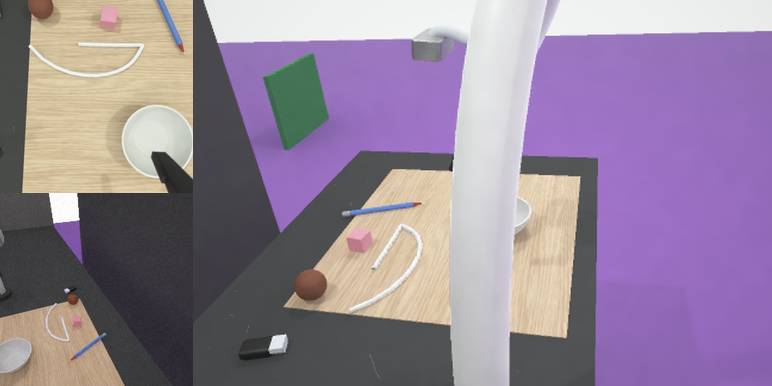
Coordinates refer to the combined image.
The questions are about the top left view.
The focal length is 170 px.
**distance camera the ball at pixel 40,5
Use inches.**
11.0 in.

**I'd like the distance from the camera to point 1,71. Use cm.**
Roughly 31.1 cm.

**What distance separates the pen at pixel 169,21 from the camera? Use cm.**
Close to 31.4 cm.

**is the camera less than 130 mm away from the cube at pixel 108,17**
No

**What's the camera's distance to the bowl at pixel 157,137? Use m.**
The camera is 0.300 m from the bowl at pixel 157,137.

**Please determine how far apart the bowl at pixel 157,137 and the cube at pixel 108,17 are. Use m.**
It comes to 0.219 m.

